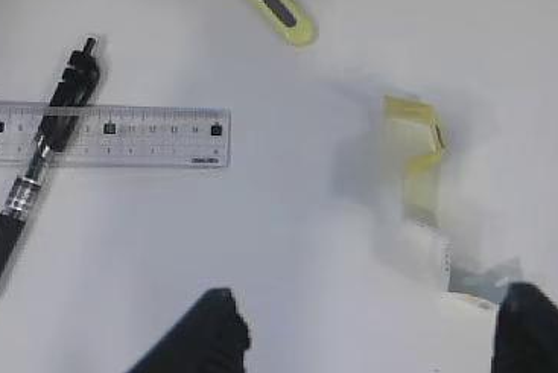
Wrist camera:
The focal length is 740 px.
- Is the pen at (82, 73) located on the left relative to the gripper in this image?
- Yes.
- How far should I advance the hand so its fingertips are level with the pen at (82, 73)? (in centimetres)
- Approximately 25 cm.
